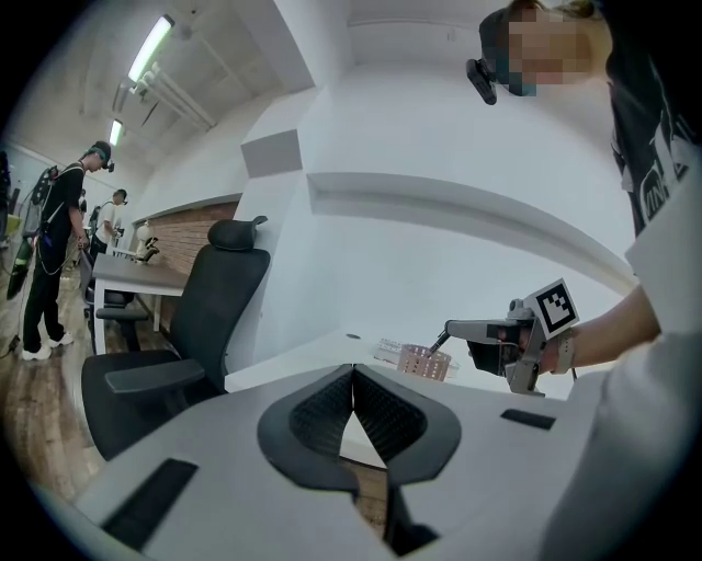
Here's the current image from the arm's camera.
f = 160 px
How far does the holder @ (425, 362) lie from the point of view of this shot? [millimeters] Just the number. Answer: 229
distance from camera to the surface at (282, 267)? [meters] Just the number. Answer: 0.741
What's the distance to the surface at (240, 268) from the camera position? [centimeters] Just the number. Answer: 55.4
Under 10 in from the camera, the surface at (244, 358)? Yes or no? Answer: No.
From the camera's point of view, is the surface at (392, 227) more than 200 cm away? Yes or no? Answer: No.
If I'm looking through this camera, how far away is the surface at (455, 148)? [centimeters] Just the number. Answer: 59.9
